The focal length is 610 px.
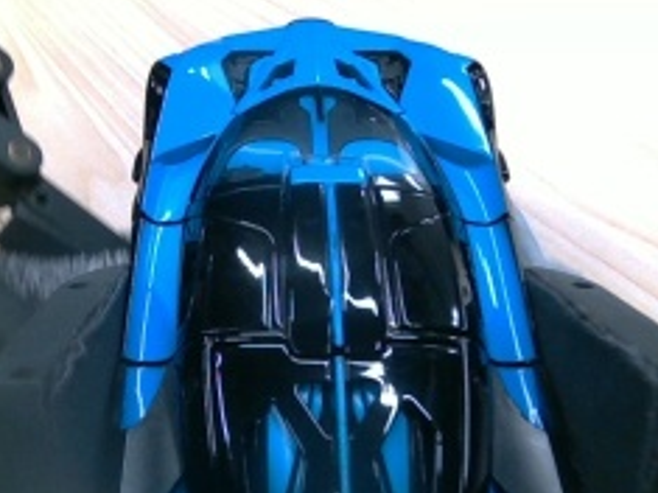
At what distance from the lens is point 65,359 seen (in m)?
0.06

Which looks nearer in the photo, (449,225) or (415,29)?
(449,225)

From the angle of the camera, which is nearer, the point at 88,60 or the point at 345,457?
the point at 345,457

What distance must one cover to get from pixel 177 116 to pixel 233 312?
3.8 centimetres

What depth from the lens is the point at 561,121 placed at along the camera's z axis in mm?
231

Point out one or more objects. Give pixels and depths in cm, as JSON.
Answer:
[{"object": "blue toy car", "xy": [334, 284], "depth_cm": 7.8}]

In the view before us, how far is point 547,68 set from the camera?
0.818 feet

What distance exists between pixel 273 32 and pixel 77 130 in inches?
5.80

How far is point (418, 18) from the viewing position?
10.77 inches

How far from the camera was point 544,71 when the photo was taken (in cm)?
24.9

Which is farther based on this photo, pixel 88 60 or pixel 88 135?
pixel 88 60

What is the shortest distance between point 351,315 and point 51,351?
3.6cm

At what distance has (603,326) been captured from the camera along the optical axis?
0.07 metres

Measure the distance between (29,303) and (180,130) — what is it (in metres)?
0.05

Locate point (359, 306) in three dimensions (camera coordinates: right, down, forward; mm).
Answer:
(4, 8, 77)

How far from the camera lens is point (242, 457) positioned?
71 mm

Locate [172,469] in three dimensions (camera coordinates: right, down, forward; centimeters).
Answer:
(-1.9, 2.7, 7.0)

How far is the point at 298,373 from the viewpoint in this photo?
74mm
